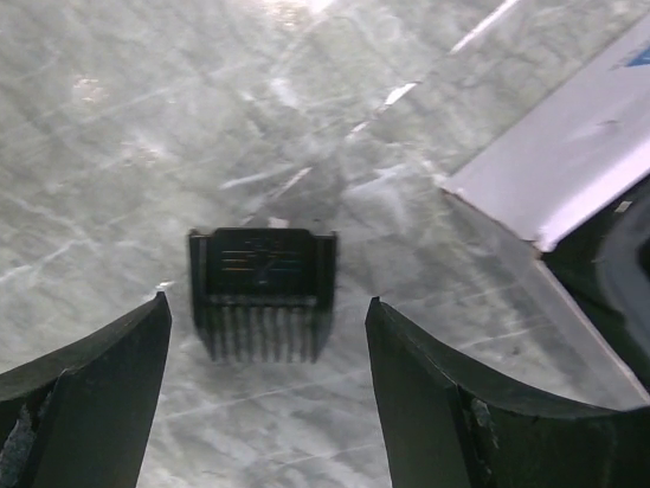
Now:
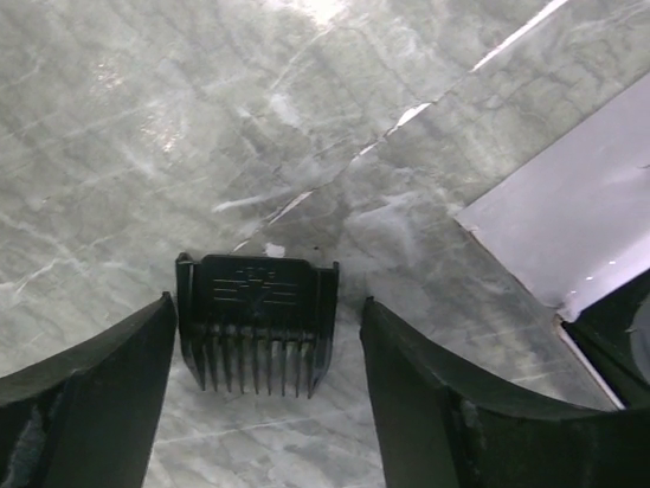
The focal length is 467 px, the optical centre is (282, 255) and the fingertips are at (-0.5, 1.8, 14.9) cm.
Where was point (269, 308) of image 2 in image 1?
[275, 276]
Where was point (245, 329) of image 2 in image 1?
[253, 298]
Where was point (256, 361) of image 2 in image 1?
[263, 330]
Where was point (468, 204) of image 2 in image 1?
[452, 174]
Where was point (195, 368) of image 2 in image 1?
[208, 339]
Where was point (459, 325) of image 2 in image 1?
[449, 287]
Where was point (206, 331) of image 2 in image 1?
[217, 301]
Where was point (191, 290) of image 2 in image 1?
[201, 263]
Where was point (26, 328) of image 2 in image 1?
[43, 310]
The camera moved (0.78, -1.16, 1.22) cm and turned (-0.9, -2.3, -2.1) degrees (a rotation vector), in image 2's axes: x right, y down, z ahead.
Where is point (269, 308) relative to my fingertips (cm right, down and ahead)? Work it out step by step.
Match in image 1: (275, 276)
Lens distortion: small
Corrected for the turn = (275, 276) rotated by (0.9, 2.3, 2.1) degrees = (293, 269)
Parallax in y = 269 - 308 = -39 px
Pixels from centre = 269 - 255 = 14 px
Depth = (focal length * move down - pixels from centre * move ahead) / parallax = (467 * (-1.16) - 14 * 1.22) / (-39) = (-541.72 - 17.08) / (-39) = -558.8 / (-39) = 14.3 cm
Right of the camera = (x - centre x) * depth / focal length = (269 - 282) * 14.3 / 467 = -0.4 cm
Down from the camera = (y - centre y) * depth / focal length = (308 - 255) * 14.3 / 467 = 1.6 cm
From the fingertips = (right, down, depth) - fingertips = (-0.4, 1.6, 14.3) - (-0.5, 1.8, 14.9) = (0.1, -0.2, -0.6) cm
Would closing now pinch that exact spot? yes
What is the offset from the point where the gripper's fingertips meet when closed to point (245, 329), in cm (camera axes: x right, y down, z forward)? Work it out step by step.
Match in image 1: (253, 298)
Lens distortion: small
Corrected for the turn = (253, 298) rotated by (0.9, 2.3, 2.1) degrees = (270, 290)
Parallax in y = 290 - 329 = -39 px
Pixels from centre = 290 - 255 = 35 px
Depth = (focal length * move down - pixels from centre * move ahead) / parallax = (467 * (-1.16) - 35 * 1.22) / (-39) = (-541.72 - 42.7) / (-39) = -584.42 / (-39) = 15.0 cm
Right of the camera = (x - centre x) * depth / focal length = (245 - 282) * 15.0 / 467 = -1.2 cm
Down from the camera = (y - centre y) * depth / focal length = (329 - 255) * 15.0 / 467 = 2.4 cm
From the fingertips = (right, down, depth) - fingertips = (-1.2, 2.4, 15.0) - (-0.5, 1.8, 14.9) = (-0.7, 0.6, 0.1) cm
Would closing now pinch that exact spot? yes
